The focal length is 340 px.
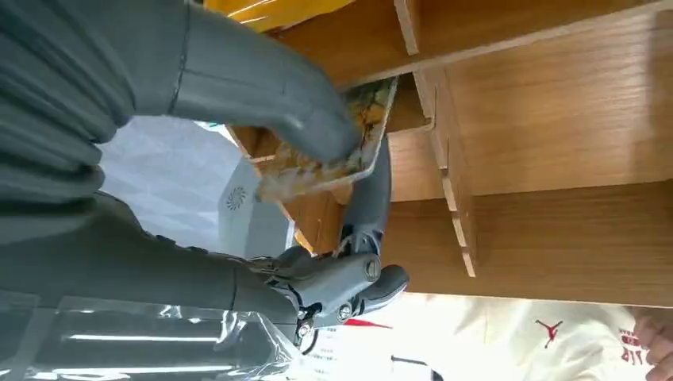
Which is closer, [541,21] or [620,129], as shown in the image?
[541,21]

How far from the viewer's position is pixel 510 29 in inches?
4.09

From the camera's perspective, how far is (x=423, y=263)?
0.688ft

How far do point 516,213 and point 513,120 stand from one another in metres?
0.058

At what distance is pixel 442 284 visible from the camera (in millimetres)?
199

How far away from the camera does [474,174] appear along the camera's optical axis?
20.2cm

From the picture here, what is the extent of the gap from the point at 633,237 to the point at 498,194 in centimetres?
6.7

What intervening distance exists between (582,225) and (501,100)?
8.1 cm

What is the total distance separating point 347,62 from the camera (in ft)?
0.436

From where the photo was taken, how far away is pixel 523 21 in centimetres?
10.3

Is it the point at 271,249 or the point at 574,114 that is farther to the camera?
the point at 271,249

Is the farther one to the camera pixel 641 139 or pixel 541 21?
pixel 641 139

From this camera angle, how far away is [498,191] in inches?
8.14

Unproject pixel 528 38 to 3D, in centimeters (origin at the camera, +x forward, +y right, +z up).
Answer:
(10.1, 5.7, 4.6)

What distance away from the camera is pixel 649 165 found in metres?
0.168

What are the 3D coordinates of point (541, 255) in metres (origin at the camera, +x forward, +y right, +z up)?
(0.182, 0.109, -0.033)

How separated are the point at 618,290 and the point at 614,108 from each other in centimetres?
8.4

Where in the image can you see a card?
(367, 151)
